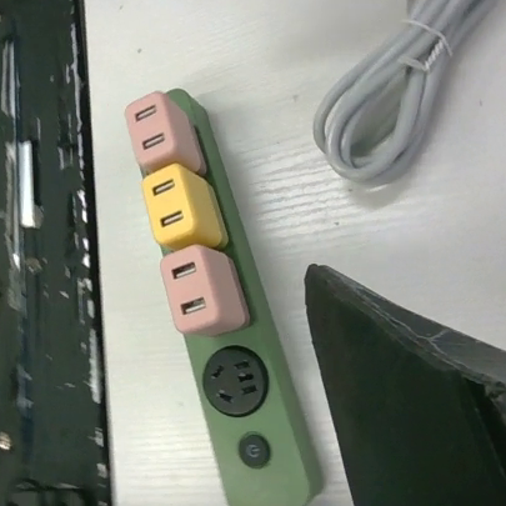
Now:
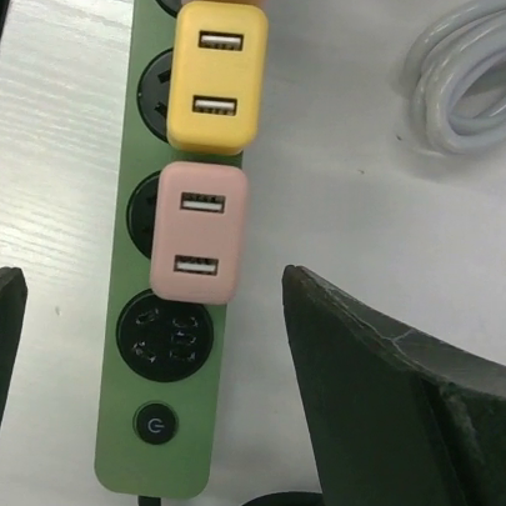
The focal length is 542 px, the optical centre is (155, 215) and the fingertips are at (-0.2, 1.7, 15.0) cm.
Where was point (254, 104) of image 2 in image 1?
[191, 208]
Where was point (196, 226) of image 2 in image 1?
[186, 284]
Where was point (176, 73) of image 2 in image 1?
[150, 212]
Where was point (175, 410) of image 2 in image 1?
[263, 434]
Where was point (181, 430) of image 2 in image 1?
[273, 448]
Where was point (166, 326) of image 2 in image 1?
[232, 373]
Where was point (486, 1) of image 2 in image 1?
[333, 90]
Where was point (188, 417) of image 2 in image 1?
[273, 437]
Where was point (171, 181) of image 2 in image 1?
[164, 266]
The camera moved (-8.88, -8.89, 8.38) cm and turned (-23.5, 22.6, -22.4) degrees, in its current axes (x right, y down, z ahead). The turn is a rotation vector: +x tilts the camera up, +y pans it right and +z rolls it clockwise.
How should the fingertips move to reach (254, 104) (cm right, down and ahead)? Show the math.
In image 1: (191, 208)
Lens distortion: small
Without the rotation = (191, 208) rotated by (23.5, -22.6, 22.4) degrees = (15, -62)
Parallax in x = 15 - 254 = -239 px
Pixels from centre = 15 - 155 = -140 px
Depth = (focal length · move right - pixels from centre · move ahead) / parallax = (542 · (-8.88) - (-140) · 8.38) / (-239) = (-4812.96 - (-1173.2)) / (-239) = -3639.76 / (-239) = 15.2 cm
Right of the camera = (x - centre x) · depth / focal length = (254 - 155) · 15.2 / 542 = 2.8 cm
Down from the camera = (y - centre y) · depth / focal length = (104 - 215) · 15.2 / 542 = -3.1 cm
From the fingertips = (right, down, depth) - fingertips = (2.8, -3.1, 15.2) - (-0.2, 1.7, 15.0) = (3.0, -4.8, 0.2) cm
Between the fingers? no
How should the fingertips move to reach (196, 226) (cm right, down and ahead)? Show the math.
In image 1: (186, 284)
Lens distortion: small
Without the rotation = (186, 284) rotated by (23.5, -22.6, 22.4) degrees = (-20, 19)
Parallax in x = -20 - 196 = -216 px
Pixels from centre = -20 - 155 = -175 px
Depth = (focal length · move right - pixels from centre · move ahead) / parallax = (542 · (-8.88) - (-175) · 8.38) / (-216) = (-4812.96 - (-1466.5)) / (-216) = -3346.46 / (-216) = 15.5 cm
Right of the camera = (x - centre x) · depth / focal length = (196 - 155) · 15.5 / 542 = 1.2 cm
Down from the camera = (y - centre y) · depth / focal length = (226 - 215) · 15.5 / 542 = 0.3 cm
From the fingertips = (right, down, depth) - fingertips = (1.2, 0.3, 15.5) - (-0.2, 1.7, 15.0) = (1.4, -1.4, 0.5) cm
Between the fingers? maybe
